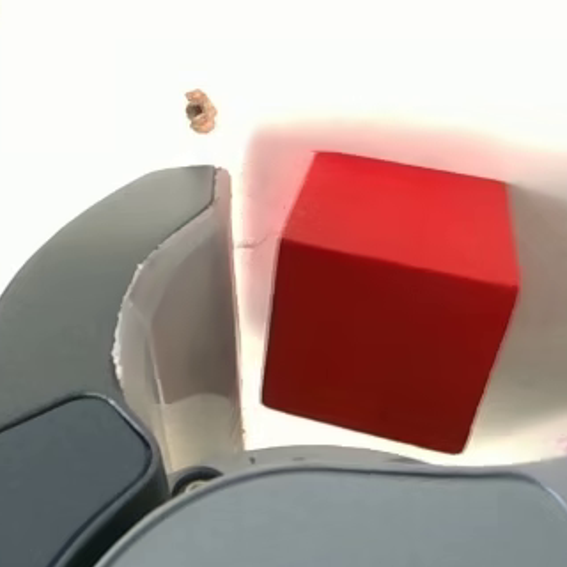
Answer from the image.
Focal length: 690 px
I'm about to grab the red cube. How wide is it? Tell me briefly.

roughly 0.039m

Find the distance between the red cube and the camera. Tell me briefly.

About 0.117m from the camera.

